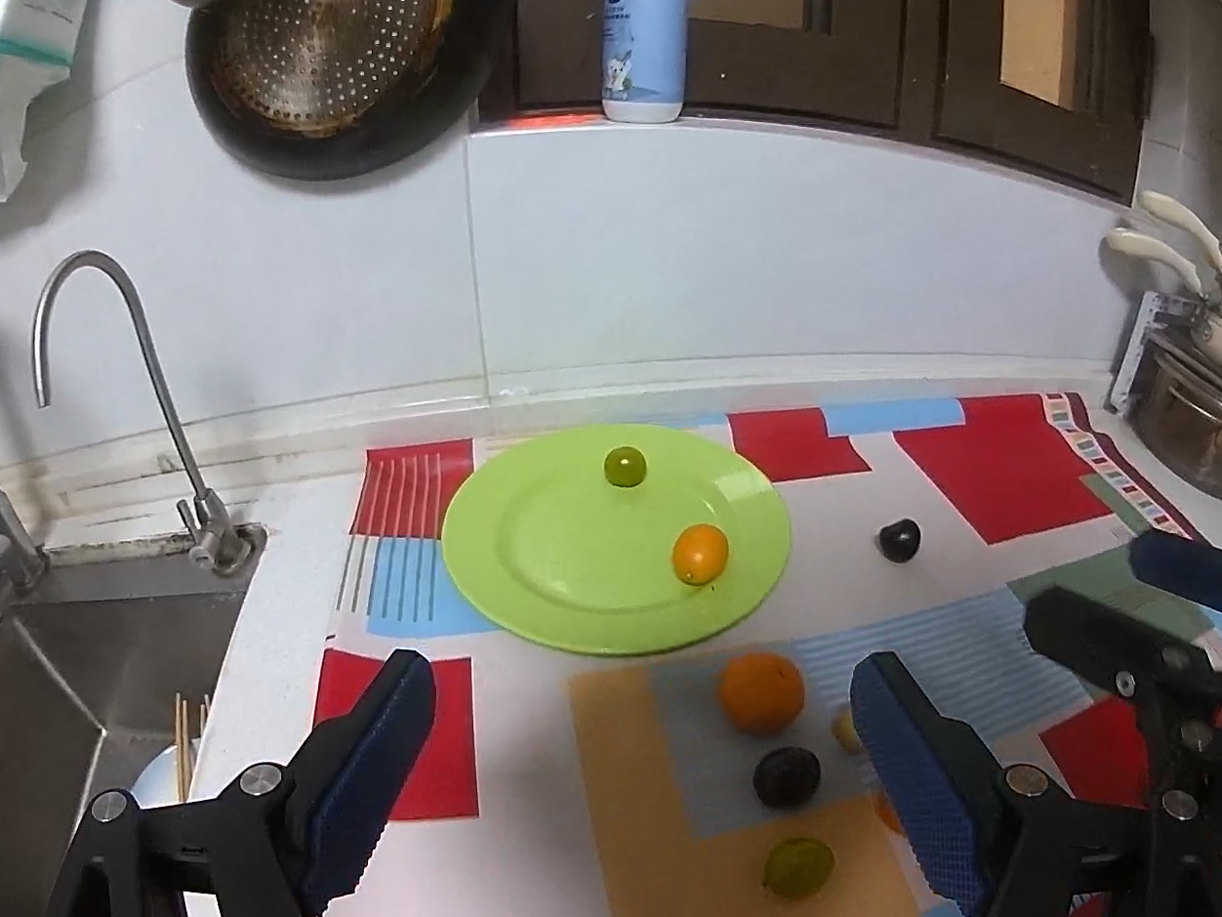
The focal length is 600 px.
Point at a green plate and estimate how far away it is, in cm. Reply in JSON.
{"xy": [543, 605], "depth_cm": 32.9}
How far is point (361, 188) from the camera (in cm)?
34.3
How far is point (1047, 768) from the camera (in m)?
0.245
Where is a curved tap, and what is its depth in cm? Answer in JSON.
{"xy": [156, 363], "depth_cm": 28.6}
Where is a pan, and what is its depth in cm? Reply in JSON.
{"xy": [338, 29], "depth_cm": 23.9}
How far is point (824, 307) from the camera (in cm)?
47.2
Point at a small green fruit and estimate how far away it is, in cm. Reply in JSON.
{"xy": [625, 466], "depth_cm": 42.2}
